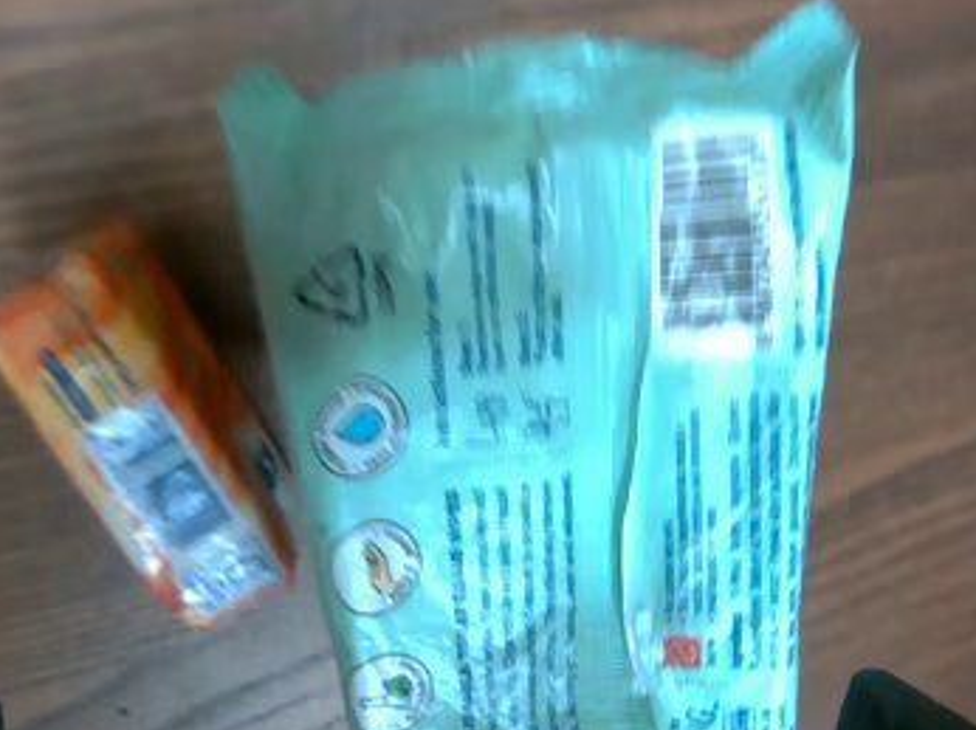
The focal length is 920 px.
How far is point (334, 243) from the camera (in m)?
0.108
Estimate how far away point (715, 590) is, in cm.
12.5
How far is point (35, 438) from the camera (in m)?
0.213
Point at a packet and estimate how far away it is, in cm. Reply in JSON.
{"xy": [545, 209], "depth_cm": 11.0}
